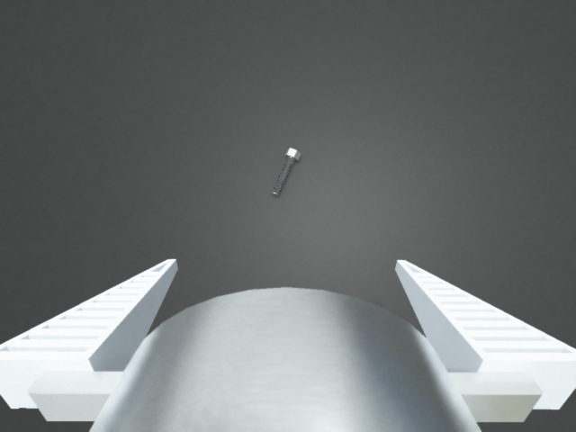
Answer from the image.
### Compute the norm of the vector from the bolt at pixel (286, 168) to pixel (231, 16).
0.260 metres

### Compute the norm of the vector from pixel (476, 112) to pixel (325, 222).
0.214 metres

### Compute the norm of the vector from pixel (492, 50) to pixel (200, 89).
0.373 metres

### Compute the norm of the vector from pixel (454, 141) to pixel (121, 178).
0.432 metres

### Give me the depth of the bolt at pixel (286, 168).
0.319 metres

### Is the camera closer to pixel (231, 16) than to pixel (476, 112)?
nope

